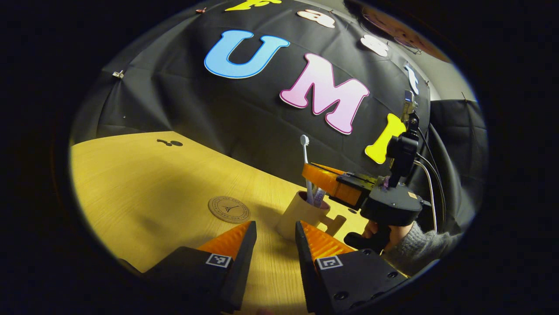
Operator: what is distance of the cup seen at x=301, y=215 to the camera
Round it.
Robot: About 25 centimetres
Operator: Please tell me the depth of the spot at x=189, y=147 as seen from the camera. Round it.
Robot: About 47 centimetres
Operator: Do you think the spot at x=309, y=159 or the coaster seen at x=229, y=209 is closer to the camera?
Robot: The coaster seen at x=229, y=209
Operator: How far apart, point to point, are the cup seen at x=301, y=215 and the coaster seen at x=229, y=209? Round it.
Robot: About 15 centimetres
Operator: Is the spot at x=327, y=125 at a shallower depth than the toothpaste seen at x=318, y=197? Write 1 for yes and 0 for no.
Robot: 0
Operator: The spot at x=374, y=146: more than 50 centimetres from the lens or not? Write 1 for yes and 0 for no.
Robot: 1
